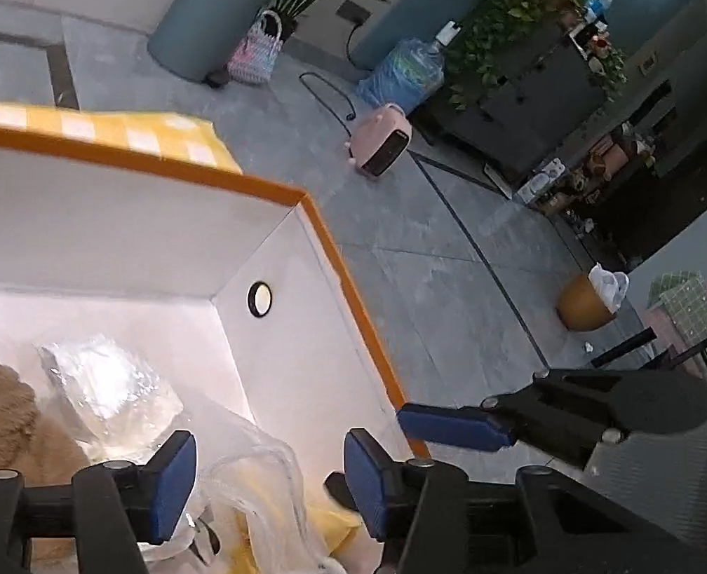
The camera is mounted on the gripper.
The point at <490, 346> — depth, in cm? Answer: About 166.5 cm
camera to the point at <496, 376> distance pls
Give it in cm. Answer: About 157.1 cm
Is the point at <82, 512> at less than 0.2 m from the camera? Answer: Yes
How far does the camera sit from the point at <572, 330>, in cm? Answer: About 242.4 cm
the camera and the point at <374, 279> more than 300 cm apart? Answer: No
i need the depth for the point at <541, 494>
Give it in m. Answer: About 0.085 m
